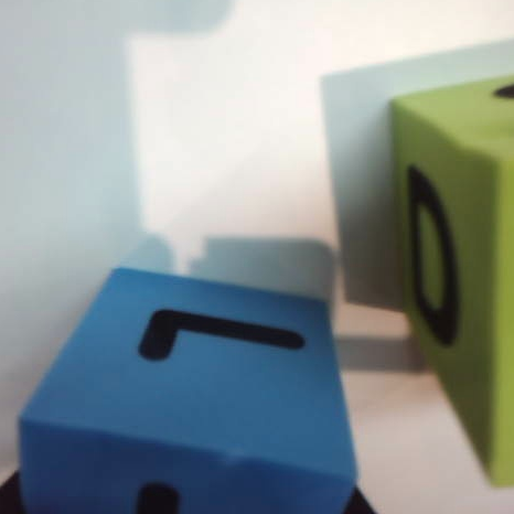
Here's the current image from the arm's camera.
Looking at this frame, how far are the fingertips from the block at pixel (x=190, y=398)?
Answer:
I'd put it at 0.025 meters.
